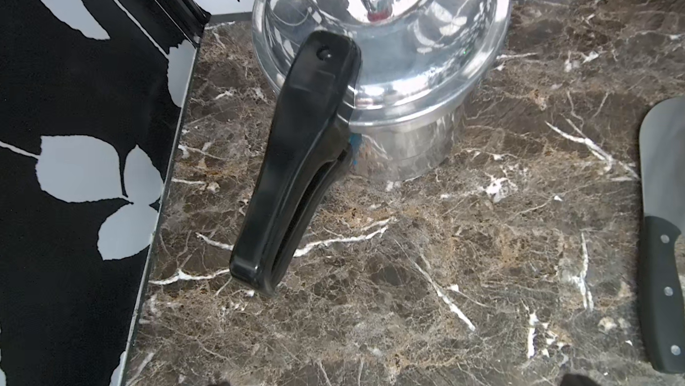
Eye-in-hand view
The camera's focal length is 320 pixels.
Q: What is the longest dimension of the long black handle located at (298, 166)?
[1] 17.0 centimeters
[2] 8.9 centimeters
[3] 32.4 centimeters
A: 1
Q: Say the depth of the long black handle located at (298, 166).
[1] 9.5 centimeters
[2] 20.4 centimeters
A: 2
